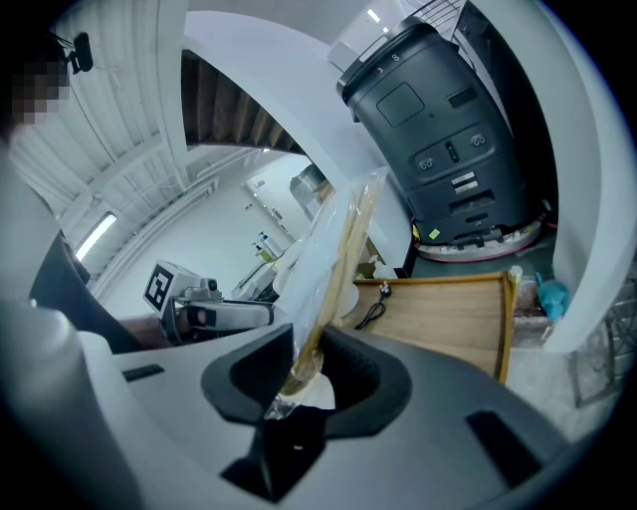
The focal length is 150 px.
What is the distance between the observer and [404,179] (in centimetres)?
59.2

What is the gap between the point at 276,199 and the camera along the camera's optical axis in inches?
131.87

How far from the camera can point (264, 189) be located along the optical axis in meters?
3.27

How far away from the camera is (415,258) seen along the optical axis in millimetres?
857

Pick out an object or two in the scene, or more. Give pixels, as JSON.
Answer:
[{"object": "slippers", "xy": [328, 269]}]

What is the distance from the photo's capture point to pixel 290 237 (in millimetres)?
3370

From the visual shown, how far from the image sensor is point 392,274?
72.4cm

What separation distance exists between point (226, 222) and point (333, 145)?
2.89 m

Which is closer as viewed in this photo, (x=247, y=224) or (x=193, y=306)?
(x=193, y=306)

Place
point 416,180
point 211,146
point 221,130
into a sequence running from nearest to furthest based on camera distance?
point 416,180, point 221,130, point 211,146

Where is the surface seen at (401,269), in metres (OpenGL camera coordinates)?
(0.500, -0.086, -0.781)

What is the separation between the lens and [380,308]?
0.39m

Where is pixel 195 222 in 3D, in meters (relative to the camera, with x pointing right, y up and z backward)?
(-2.340, 0.632, -2.527)

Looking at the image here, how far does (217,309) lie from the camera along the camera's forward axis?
0.497 ft

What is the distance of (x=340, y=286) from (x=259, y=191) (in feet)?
12.02

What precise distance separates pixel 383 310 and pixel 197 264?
10.326 feet

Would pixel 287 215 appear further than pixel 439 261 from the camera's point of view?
Yes

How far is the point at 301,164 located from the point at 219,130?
101.53 inches
